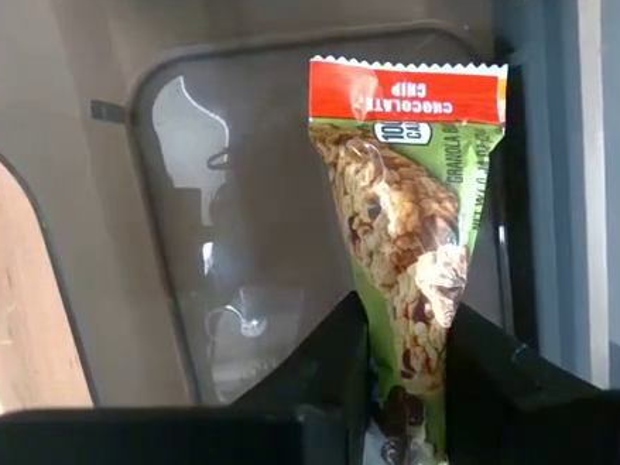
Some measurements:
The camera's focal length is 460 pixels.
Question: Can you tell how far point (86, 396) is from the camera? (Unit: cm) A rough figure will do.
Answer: About 16 cm

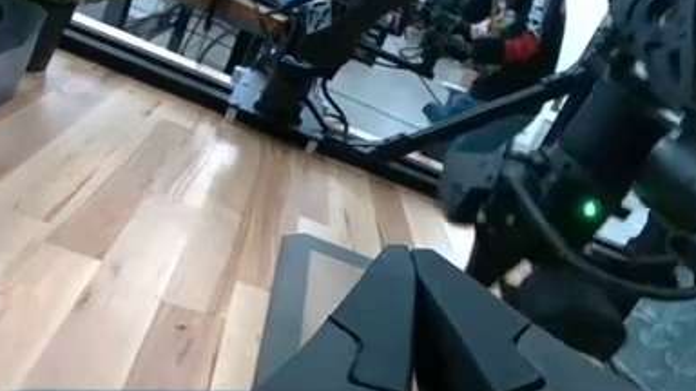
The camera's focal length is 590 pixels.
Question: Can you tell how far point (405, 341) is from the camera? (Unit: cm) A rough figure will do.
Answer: About 7 cm

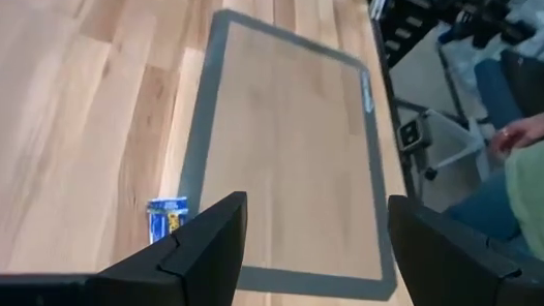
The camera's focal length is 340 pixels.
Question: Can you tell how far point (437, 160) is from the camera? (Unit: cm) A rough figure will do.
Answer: About 222 cm

